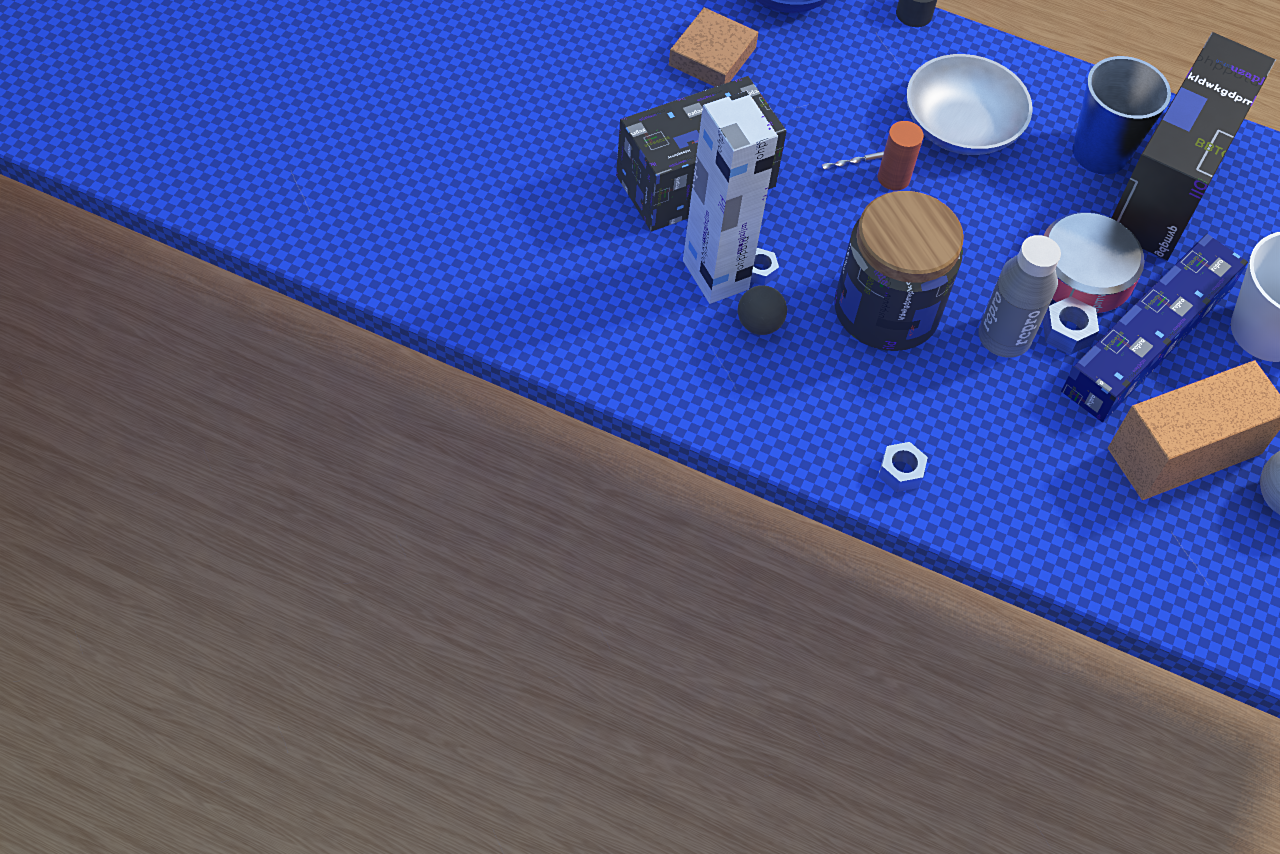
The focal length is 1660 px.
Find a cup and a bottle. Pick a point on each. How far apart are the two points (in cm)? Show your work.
Cup: pixel (1110, 129), depth: about 139.7 cm
Bottle: pixel (1021, 298), depth: about 127.9 cm
Difference across the image: about 18.3 cm
Depth difference = 139.7 - 127.9 = 11.8 cm
Straight-line distance = sqrt(difference across the image^2 + depth difference^2) = sqrt(18.3^2 + 11.8^2) = 21.8 cm
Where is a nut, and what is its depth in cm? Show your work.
Location: (907, 457)
Edge pixels: (896, 491), (909, 442)
Apparent size = sqrt((909 - 896)^2 + (491 - 442)^2) = 51 px
Physical size: about 4.1 cm
Depth = focal length * physical size / apparent size = 1660 * 4.1 / 51 = 133.5 cm
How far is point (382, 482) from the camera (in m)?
1.945
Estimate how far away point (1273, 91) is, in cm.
235.8
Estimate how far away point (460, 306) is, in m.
1.340
